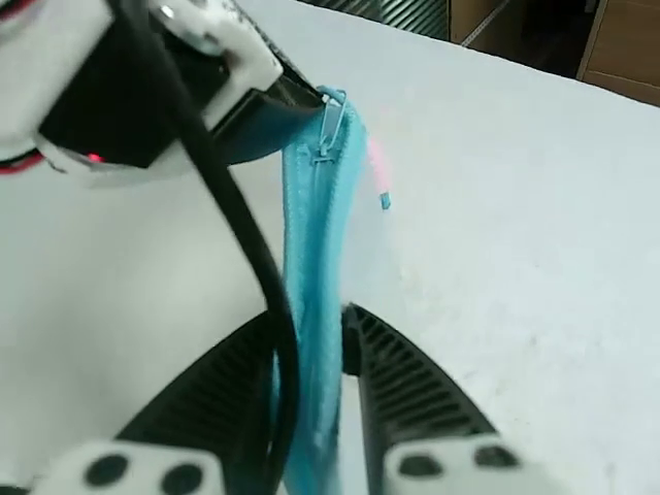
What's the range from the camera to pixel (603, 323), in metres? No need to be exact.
~0.31 metres
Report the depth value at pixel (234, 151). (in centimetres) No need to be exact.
~17 centimetres
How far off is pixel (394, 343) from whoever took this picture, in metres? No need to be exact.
~0.11 metres
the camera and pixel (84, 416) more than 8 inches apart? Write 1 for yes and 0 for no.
1
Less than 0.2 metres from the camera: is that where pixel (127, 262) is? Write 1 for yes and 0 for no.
0
